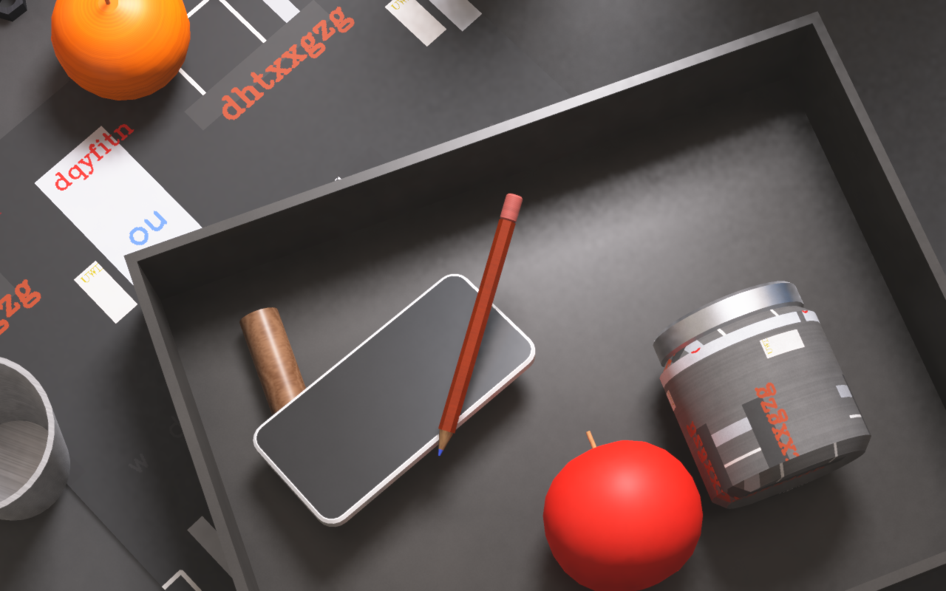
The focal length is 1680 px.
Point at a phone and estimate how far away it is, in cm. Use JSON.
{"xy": [388, 402], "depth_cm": 90.3}
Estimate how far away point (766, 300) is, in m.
0.868
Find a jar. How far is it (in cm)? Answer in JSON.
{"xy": [759, 394], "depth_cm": 84.8}
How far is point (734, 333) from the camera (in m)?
0.857
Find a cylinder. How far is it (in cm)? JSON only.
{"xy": [273, 357], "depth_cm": 92.1}
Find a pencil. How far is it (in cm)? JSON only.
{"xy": [479, 319], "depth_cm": 88.9}
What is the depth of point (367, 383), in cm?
91.0
